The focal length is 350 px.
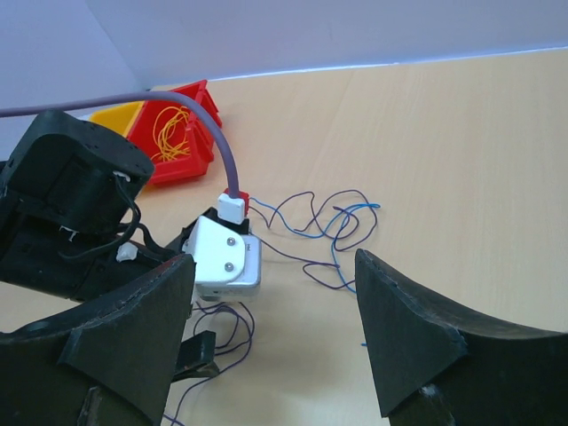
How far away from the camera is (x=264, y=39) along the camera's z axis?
2.156 feet

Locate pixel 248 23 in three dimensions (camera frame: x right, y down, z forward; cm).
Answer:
(-6.9, -35.4, 64.1)

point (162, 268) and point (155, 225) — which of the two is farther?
point (155, 225)

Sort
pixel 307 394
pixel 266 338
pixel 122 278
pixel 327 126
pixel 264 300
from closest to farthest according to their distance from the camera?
pixel 122 278
pixel 307 394
pixel 266 338
pixel 264 300
pixel 327 126

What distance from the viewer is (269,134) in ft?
1.89

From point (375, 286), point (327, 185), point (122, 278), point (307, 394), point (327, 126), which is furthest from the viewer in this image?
point (327, 126)

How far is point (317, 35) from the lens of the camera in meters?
0.61

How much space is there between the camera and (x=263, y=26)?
63.5cm

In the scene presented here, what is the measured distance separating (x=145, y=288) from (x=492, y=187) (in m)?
0.39

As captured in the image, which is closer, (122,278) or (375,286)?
(375,286)

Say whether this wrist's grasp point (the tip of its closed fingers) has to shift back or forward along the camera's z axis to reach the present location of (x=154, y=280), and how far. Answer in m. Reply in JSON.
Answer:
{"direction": "back", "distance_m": 0.040}

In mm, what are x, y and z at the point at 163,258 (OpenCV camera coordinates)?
(-93, 33, 266)

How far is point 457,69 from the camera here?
0.53 m

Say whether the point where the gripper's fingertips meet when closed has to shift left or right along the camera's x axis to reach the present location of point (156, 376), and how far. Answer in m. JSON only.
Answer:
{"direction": "left", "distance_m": 0.034}

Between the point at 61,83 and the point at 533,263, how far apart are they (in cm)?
85.7

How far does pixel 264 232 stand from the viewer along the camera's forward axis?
44.5cm

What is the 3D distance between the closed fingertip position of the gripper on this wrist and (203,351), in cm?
13.0

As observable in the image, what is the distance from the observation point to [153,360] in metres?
0.10

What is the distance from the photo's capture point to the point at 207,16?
2.164 ft

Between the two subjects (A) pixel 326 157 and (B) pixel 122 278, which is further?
(A) pixel 326 157

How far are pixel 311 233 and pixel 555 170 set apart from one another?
0.886ft

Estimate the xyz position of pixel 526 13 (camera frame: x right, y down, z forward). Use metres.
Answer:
(0.334, -0.280, 0.481)

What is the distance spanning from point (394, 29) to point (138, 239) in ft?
1.66

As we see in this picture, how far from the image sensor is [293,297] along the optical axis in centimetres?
37.3

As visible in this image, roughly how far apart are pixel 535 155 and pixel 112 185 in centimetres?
42.8

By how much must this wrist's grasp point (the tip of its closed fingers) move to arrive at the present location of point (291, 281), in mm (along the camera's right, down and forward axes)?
(12, 53, 237)

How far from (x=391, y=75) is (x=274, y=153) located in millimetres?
237
